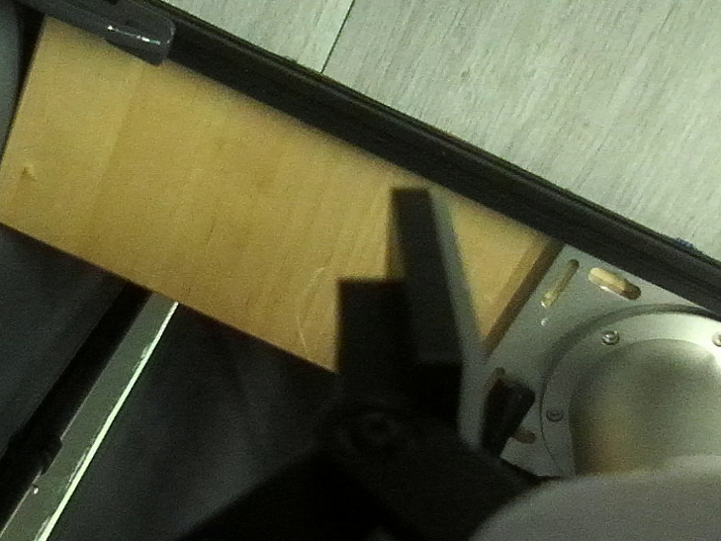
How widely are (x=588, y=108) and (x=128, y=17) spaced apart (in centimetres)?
23.1

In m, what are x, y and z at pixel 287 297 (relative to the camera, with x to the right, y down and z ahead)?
(-0.036, 0.013, 0.523)

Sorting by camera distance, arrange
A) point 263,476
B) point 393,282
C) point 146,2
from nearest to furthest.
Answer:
point 393,282, point 146,2, point 263,476

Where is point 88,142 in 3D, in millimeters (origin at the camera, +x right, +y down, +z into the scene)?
(-126, -59, 486)

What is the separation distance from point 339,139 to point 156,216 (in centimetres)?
9.5

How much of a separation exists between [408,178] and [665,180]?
5.07 inches

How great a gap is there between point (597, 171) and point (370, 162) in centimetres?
11.7

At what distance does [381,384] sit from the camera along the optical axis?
0.117m

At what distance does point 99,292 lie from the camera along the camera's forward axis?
645mm

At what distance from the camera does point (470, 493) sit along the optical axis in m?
0.100

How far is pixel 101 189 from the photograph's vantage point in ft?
1.624

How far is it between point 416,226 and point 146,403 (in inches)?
21.52

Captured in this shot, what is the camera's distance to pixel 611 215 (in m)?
0.552

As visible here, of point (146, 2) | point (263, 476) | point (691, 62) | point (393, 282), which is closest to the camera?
point (393, 282)

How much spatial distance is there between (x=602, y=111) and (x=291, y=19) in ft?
0.529

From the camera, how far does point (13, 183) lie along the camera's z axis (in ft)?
1.602

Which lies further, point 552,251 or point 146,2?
point 552,251

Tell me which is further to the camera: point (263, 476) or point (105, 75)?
point (263, 476)

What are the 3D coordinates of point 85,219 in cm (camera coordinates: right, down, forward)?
(-13.0, -2.4, 49.9)

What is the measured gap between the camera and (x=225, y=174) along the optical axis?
0.500 m

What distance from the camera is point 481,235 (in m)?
0.562

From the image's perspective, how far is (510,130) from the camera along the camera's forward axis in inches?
21.26
